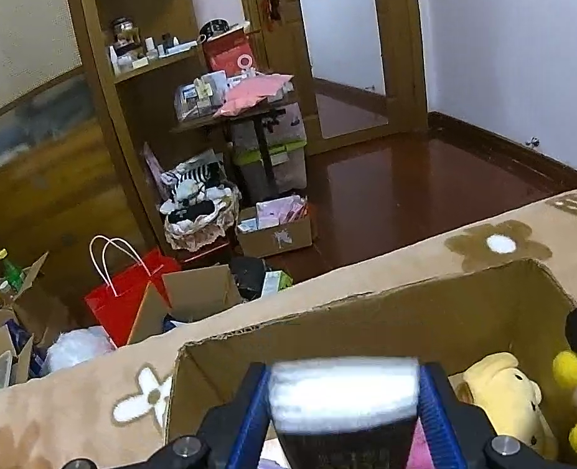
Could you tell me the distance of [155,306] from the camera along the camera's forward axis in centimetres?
79.2

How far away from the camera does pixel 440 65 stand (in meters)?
1.838

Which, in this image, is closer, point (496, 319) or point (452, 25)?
point (496, 319)

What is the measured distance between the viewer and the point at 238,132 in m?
1.455

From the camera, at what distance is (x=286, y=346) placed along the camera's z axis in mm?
238

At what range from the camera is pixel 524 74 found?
4.255ft

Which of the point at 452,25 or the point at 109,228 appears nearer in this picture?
the point at 109,228

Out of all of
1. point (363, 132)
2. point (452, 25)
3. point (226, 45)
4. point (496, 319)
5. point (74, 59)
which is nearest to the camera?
point (496, 319)

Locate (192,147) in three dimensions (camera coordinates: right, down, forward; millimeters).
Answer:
(-370, -330, 1408)

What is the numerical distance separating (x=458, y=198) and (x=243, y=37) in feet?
3.623

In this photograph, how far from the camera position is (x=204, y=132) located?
1.412 m

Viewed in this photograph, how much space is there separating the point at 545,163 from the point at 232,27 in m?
1.451

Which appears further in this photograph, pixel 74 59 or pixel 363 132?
pixel 363 132

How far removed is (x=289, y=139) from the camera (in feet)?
4.906

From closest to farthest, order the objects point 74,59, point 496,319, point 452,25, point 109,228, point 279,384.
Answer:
point 279,384 → point 496,319 → point 74,59 → point 109,228 → point 452,25

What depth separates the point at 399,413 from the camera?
97 mm

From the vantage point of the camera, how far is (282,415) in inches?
4.01

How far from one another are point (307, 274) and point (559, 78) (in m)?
1.215

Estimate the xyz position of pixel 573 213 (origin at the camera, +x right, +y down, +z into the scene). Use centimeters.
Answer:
(36.9, -3.8, 40.4)

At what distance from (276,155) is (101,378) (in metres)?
1.227

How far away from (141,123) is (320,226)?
761 millimetres

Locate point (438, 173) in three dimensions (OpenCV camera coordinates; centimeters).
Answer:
(65.9, -28.4, 161.1)

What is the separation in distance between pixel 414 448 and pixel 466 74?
6.280 feet
